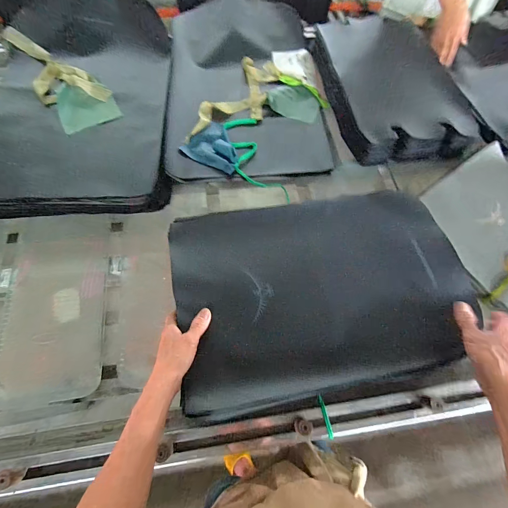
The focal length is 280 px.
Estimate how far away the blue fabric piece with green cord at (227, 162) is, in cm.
70.6
